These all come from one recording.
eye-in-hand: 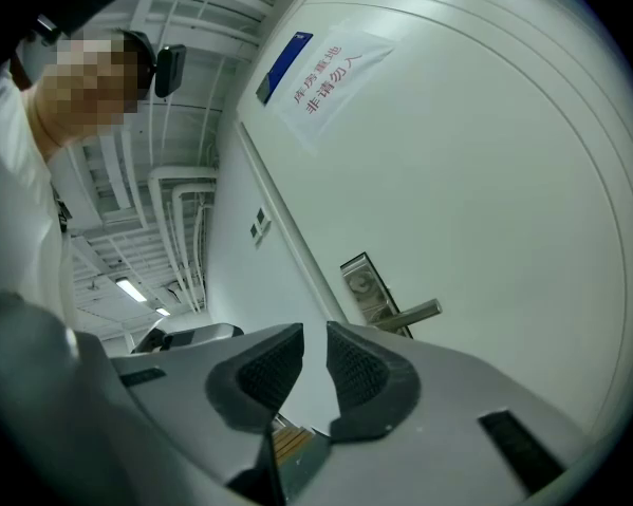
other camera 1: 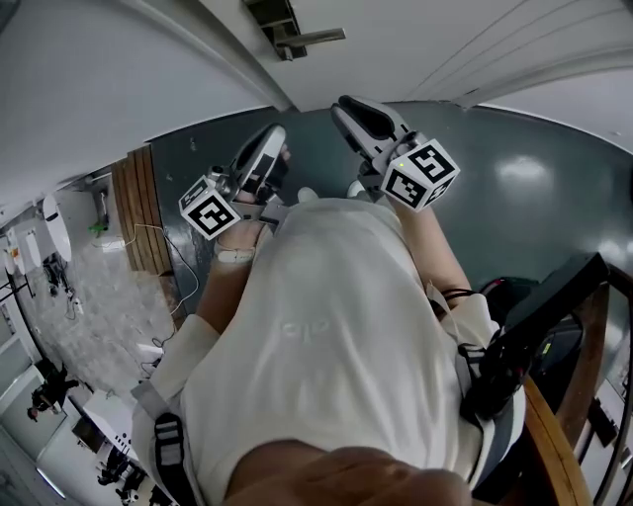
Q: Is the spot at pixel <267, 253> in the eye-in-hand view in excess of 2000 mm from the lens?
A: nope
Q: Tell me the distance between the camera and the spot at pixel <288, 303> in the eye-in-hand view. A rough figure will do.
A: ~678 mm
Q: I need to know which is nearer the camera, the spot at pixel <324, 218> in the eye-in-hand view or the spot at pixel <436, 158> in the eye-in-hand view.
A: the spot at pixel <436, 158> in the eye-in-hand view
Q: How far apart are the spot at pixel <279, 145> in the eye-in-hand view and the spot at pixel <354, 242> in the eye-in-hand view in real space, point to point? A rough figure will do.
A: ~370 mm
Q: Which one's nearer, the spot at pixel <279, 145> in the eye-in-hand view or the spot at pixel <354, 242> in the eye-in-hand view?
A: the spot at pixel <354, 242> in the eye-in-hand view
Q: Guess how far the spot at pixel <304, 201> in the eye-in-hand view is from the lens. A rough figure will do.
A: ~410 mm
